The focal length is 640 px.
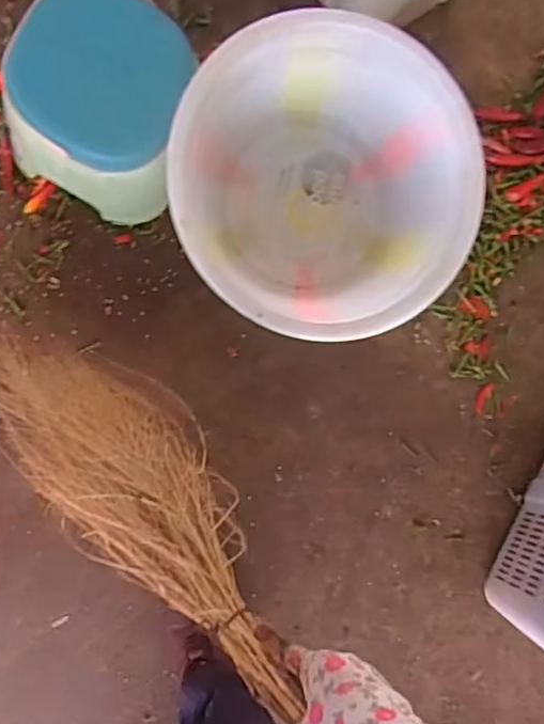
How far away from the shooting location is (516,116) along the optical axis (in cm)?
108.0

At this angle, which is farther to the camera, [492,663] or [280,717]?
[492,663]

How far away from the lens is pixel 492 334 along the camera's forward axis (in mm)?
1069

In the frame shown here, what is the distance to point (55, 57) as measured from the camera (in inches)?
32.50

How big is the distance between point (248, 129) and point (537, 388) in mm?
622

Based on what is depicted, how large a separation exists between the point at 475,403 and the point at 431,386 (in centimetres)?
7.9

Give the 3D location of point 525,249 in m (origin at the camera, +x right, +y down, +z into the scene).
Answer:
(0.422, -0.188, 1.082)

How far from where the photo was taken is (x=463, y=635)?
103.9 cm

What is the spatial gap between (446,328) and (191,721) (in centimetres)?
70.3

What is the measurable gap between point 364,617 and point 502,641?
0.811 ft

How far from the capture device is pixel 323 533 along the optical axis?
3.296 ft

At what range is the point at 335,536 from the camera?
3.310ft

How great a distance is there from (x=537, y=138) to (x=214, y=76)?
554 millimetres

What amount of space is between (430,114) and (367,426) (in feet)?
1.54

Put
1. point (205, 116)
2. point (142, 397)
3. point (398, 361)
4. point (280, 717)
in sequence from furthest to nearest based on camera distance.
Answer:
point (398, 361)
point (205, 116)
point (142, 397)
point (280, 717)

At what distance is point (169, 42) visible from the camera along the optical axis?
0.84 meters

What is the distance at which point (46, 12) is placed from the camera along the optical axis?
0.82 metres

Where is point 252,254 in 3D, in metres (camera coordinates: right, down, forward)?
(-0.031, -0.171, 1.022)

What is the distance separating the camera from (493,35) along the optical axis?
3.627 ft

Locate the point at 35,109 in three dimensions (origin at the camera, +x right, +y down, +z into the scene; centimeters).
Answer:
(-30.5, -32.5, 82.5)

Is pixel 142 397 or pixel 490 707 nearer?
pixel 142 397

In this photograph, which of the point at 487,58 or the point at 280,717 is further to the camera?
the point at 487,58

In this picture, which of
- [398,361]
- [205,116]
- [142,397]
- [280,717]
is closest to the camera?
[280,717]
